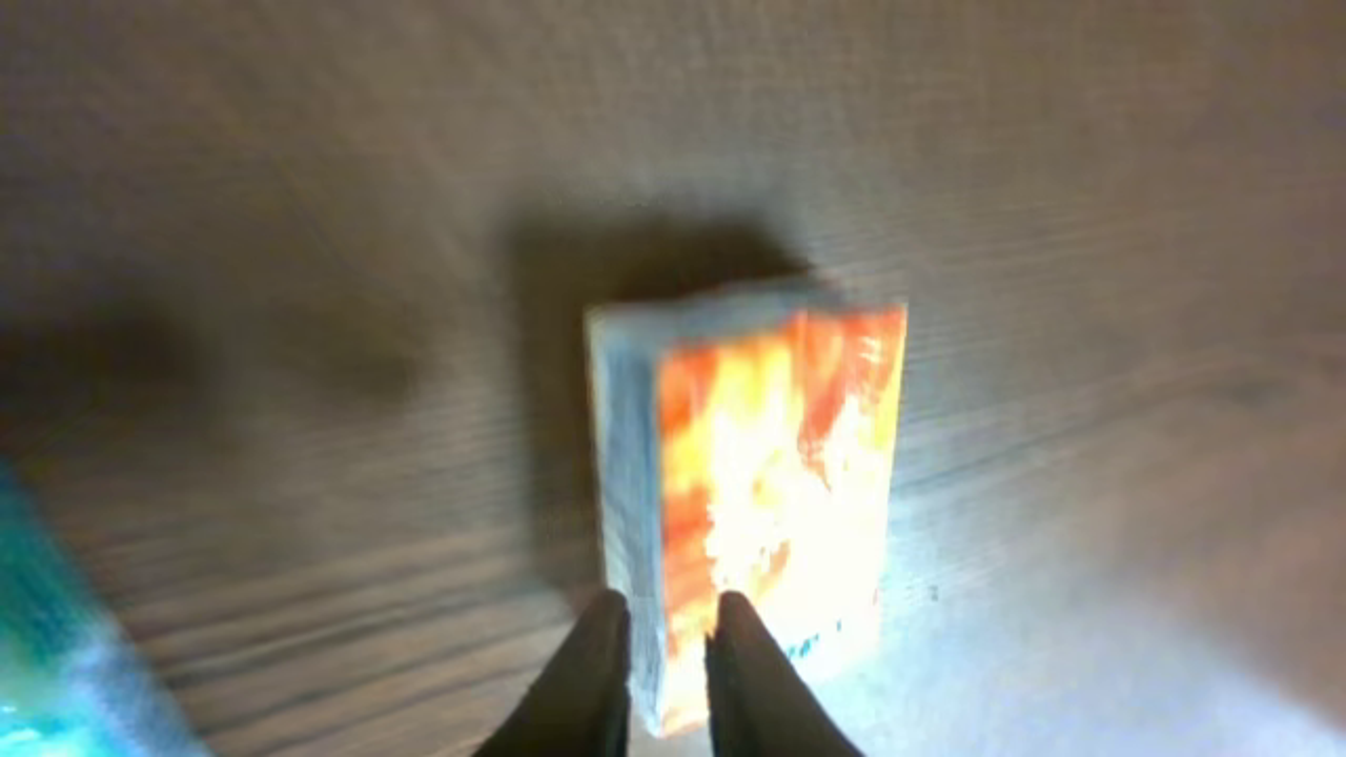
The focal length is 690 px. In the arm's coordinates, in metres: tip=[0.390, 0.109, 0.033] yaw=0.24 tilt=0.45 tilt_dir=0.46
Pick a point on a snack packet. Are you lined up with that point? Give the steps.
Snack packet: pixel (745, 377)
Where the gripper would land: (597, 526)
Error right in the image ≈ 0.020 m
Error up in the image ≈ 0.029 m
Image right, in the arm's axes = (cos(yaw), sin(yaw)) = (cos(0.24), sin(0.24)) = (0.971, 0.238)
Image up, in the arm's axes = (-sin(yaw), cos(yaw)) = (-0.238, 0.971)
Move = error right × image right + error up × image up = 0.020 × (0.971, 0.238) + 0.029 × (-0.238, 0.971) = (0.013, 0.033) m
Goal = tip + move = (0.390, 0.109) + (0.013, 0.033) = (0.403, 0.142) m
Distance to move = √(0.013² + 0.033²) = 0.035 m
Lined up (within 0.02 m)? 0.035 ≥ 0.02, so no
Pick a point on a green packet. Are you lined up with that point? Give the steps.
Green packet: pixel (87, 707)
Where the gripper would land: (597, 526)
Error right in the image ≈ -0.075 m
Error up in the image ≈ -0.012 m
Image right, in the arm's axes = (cos(yaw), sin(yaw)) = (cos(0.24), sin(0.24)) = (0.971, 0.238)
Image up, in the arm's axes = (-sin(yaw), cos(yaw)) = (-0.238, 0.971)
Move = error right × image right + error up × image up = -0.075 × (0.971, 0.238) + (-0.012) × (-0.238, 0.971) = (-0.070, -0.030) m
Goal = tip + move = (0.390, 0.109) + (-0.070, -0.030) = (0.320, 0.079) m
Distance to move = √((-0.070)² + (-0.030)²) = 0.076 m
Lined up (within 0.02 m)? 0.076 ≥ 0.02, so no
